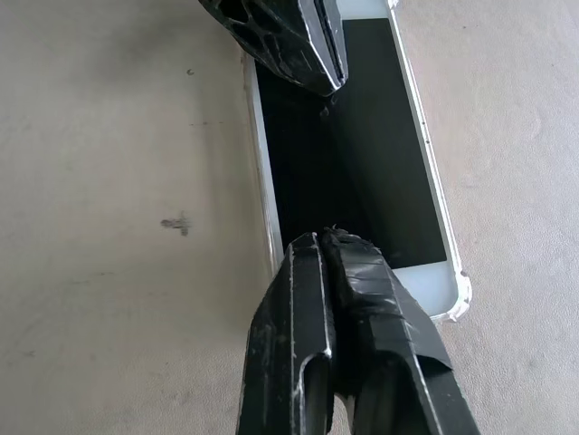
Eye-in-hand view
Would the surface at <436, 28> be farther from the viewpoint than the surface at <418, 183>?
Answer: Yes
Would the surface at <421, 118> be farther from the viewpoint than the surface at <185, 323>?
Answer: Yes
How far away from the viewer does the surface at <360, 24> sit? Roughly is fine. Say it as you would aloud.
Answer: Five inches
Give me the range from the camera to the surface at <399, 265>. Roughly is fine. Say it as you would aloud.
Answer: Four inches
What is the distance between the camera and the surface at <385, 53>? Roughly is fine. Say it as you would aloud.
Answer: Five inches
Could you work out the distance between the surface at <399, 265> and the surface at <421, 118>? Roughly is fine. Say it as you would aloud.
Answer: Two inches
